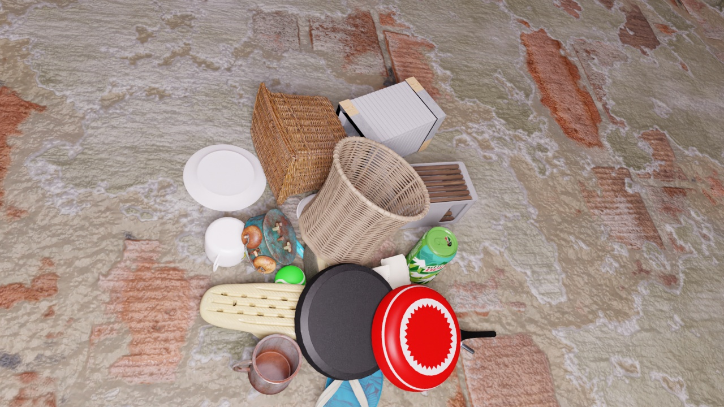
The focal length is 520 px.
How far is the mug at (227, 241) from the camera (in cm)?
109.3
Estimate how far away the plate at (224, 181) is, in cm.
121.3
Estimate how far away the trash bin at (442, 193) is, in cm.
127.5
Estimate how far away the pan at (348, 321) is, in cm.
104.2
